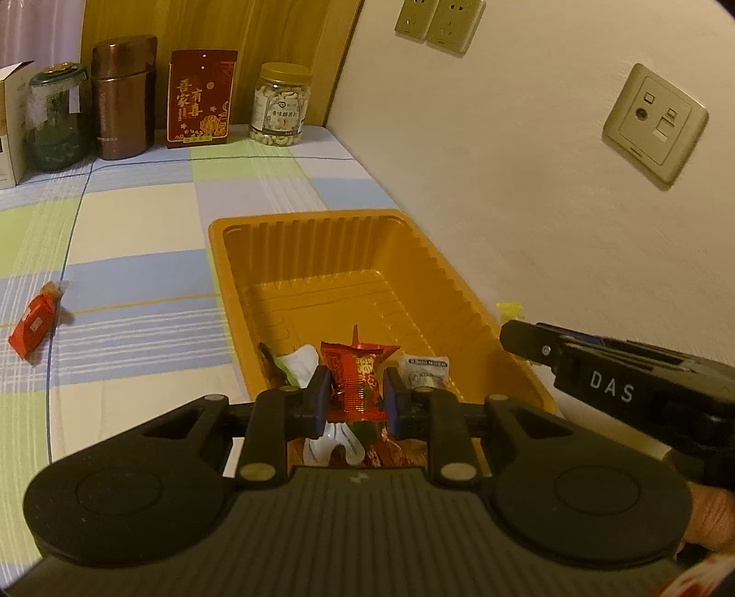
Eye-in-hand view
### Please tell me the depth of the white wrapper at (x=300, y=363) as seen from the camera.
About 27.3 centimetres.

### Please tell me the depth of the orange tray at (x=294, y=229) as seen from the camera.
About 31.9 centimetres.

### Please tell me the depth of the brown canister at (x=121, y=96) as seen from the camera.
About 35.9 centimetres.

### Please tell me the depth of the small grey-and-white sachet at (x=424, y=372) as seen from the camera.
About 28.3 centimetres.

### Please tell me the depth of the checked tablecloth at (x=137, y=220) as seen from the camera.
About 34.9 centimetres.

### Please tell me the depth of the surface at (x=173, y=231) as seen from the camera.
About 35.2 centimetres.

